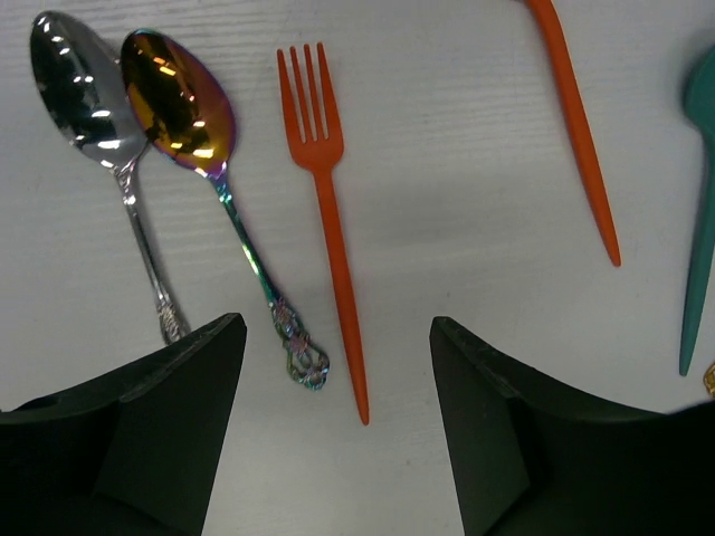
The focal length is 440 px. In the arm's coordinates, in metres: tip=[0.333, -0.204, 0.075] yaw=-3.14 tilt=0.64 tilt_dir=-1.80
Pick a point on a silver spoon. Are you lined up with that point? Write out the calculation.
Silver spoon: at (75, 66)
Spot straight below the gripper: (321, 282)
Offset right in the image ≈ -0.084 m
Offset up in the image ≈ 0.084 m
Image right, in the arm's axes = (cos(yaw), sin(yaw)) = (cos(-3.14), sin(-3.14)) = (-1.000, -0.002)
Image up, in the arm's axes = (-sin(yaw), cos(yaw)) = (0.002, -1.000)
Move = offset right × image right + offset up × image up = -0.084 × (-1.000, -0.002) + 0.084 × (0.002, -1.000) = (0.084, -0.084) m
New position = tip + move = (0.333, -0.204) + (0.084, -0.084) = (0.417, -0.288) m
Length of the move = √(0.084² + (-0.084)²) = 0.119 m
Lined up (within 0.02 m)? 0.119 ≥ 0.02, so no
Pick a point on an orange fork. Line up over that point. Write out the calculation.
Orange fork: at (316, 151)
Spot straight below the gripper: (321, 282)
Offset right in the image ≈ -0.002 m
Offset up in the image ≈ 0.058 m
Image right, in the arm's axes = (cos(yaw), sin(yaw)) = (cos(-3.14), sin(-3.14)) = (-1.000, -0.002)
Image up, in the arm's axes = (-sin(yaw), cos(yaw)) = (0.002, -1.000)
Move = offset right × image right + offset up × image up = -0.002 × (-1.000, -0.002) + 0.058 × (0.002, -1.000) = (0.002, -0.058) m
New position = tip + move = (0.333, -0.204) + (0.002, -0.058) = (0.335, -0.262) m
Length of the move = √(0.002² + (-0.058)²) = 0.058 m
Lined up before moving (within 0.02 m)? 0.058 ≥ 0.02, so no
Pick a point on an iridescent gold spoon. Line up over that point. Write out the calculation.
Iridescent gold spoon: at (180, 103)
Spot straight below the gripper: (321, 282)
Offset right in the image ≈ -0.052 m
Offset up in the image ≈ 0.074 m
Image right, in the arm's axes = (cos(yaw), sin(yaw)) = (cos(-3.14), sin(-3.14)) = (-1.000, -0.002)
Image up, in the arm's axes = (-sin(yaw), cos(yaw)) = (0.002, -1.000)
Move = offset right × image right + offset up × image up = -0.052 × (-1.000, -0.002) + 0.074 × (0.002, -1.000) = (0.052, -0.074) m
New position = tip + move = (0.333, -0.204) + (0.052, -0.074) = (0.385, -0.278) m
Length of the move = √(0.052² + (-0.074)²) = 0.090 m
Lined up before moving (within 0.02 m)? 0.090 ≥ 0.02, so no
